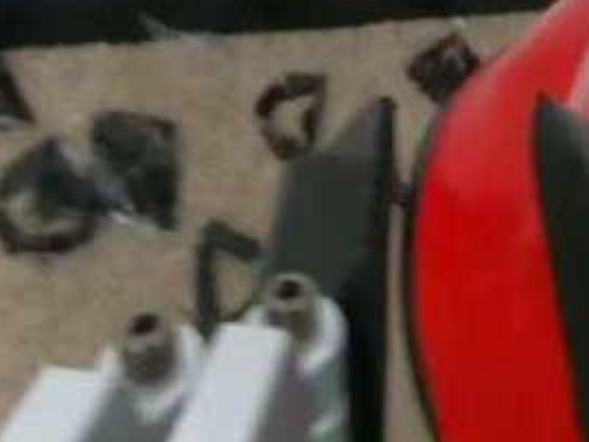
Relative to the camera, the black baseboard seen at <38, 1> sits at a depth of 19.5 in.
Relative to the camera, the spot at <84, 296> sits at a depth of 18.3 in.
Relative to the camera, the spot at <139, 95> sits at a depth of 20.6 in.
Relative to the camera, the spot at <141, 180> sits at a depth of 19.6 in.
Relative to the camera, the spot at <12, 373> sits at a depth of 17.4 in.
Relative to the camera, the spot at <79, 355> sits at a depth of 17.7 in.
